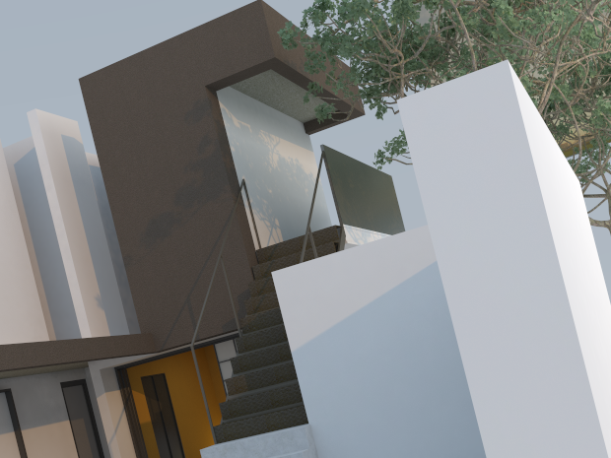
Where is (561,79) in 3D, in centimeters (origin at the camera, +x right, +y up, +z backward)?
(408, 235, -1448)

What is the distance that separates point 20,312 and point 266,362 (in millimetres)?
4460

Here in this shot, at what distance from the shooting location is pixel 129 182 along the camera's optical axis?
11.6m

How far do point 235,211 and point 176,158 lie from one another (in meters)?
1.11

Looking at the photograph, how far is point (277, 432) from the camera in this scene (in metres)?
8.13

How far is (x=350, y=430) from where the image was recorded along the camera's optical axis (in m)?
8.04

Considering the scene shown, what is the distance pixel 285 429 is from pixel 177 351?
403cm

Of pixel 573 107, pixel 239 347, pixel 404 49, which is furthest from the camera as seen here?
pixel 573 107

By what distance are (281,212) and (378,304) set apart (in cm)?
463

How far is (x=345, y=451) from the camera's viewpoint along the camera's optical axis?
8035 mm

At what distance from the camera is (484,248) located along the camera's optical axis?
3.71 meters

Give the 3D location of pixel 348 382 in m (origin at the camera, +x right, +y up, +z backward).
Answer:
(0.40, -1.44, -8.07)

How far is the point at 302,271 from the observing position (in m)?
8.32

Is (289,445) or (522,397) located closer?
(522,397)

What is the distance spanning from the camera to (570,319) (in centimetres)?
356

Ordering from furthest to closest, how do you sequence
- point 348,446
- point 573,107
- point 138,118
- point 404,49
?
point 573,107 → point 138,118 → point 404,49 → point 348,446

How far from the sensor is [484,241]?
371cm

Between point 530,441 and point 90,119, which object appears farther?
point 90,119

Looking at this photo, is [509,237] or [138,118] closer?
[509,237]

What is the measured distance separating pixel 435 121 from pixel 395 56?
574cm

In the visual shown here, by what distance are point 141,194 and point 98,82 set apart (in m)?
1.61

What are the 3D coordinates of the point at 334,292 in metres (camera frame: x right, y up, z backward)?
(0.27, -0.59, -8.19)

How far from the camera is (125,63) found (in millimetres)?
11696
